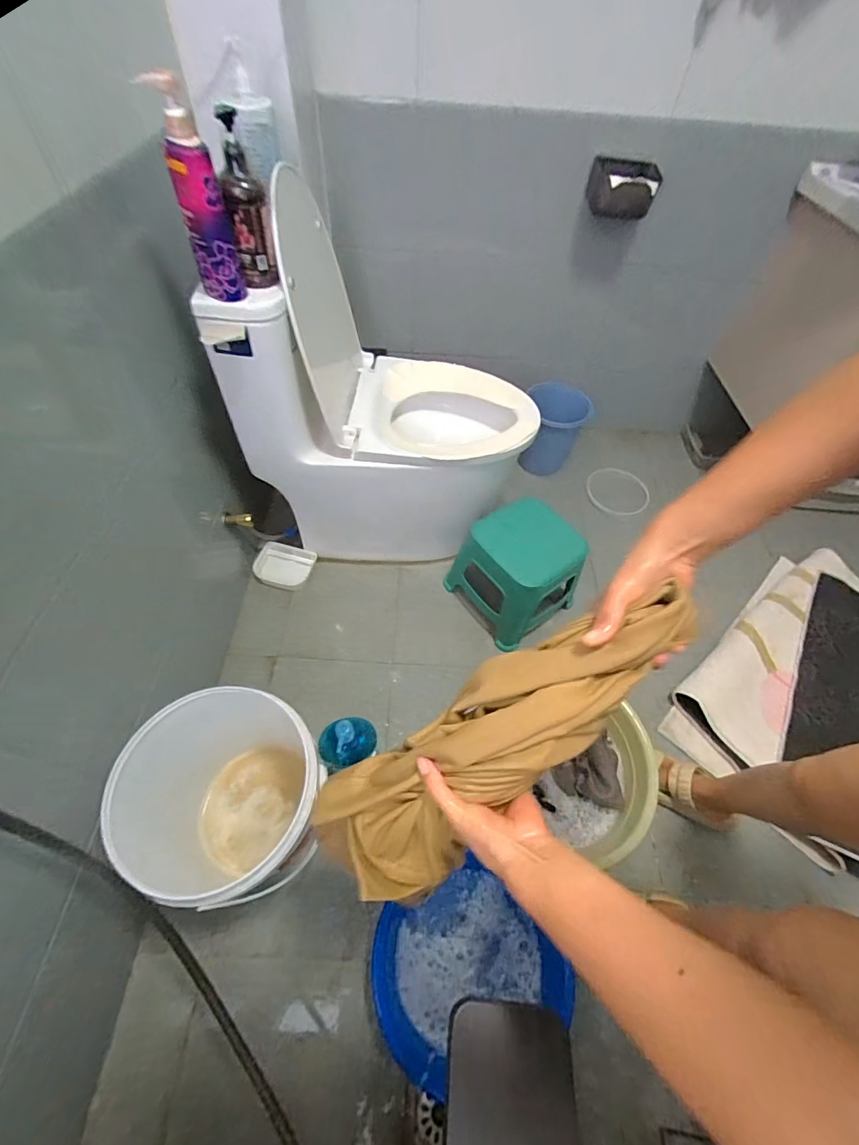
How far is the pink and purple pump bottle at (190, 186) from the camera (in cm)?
59.4
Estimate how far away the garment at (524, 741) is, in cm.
40.5
